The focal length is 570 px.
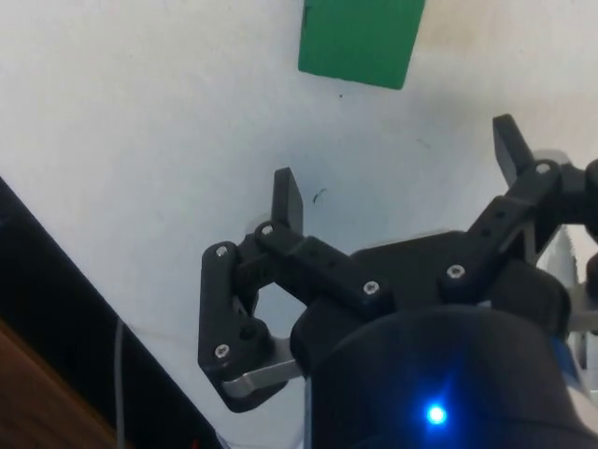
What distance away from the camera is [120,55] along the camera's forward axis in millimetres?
326

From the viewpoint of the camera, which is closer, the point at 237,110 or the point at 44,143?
the point at 237,110

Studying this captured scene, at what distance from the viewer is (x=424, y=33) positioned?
28.7 cm

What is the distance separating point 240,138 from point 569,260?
22.6 centimetres

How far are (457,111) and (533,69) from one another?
0.043 m

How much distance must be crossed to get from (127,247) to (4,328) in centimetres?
29.9

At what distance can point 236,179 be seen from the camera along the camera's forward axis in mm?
377

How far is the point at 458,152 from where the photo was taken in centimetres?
33.3

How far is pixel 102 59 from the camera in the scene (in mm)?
330

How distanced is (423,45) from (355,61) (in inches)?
2.36

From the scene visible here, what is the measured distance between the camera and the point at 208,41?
310 mm

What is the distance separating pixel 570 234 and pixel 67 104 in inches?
12.73

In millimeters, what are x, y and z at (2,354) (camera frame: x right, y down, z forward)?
(-354, 143, 680)

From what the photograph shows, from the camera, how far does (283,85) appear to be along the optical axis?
321mm

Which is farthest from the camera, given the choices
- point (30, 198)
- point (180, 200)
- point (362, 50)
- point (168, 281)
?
point (168, 281)

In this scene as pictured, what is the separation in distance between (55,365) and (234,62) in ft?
1.737

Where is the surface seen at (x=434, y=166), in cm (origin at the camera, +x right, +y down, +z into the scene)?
(8.0, -4.1, 34.2)

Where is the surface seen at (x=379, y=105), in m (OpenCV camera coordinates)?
(0.044, -0.073, 0.319)

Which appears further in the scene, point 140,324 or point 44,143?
point 140,324

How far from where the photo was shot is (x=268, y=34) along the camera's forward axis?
0.301 meters

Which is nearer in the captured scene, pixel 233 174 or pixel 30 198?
pixel 233 174

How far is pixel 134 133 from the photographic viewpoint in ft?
1.196

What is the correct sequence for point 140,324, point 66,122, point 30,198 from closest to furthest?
point 66,122 < point 30,198 < point 140,324
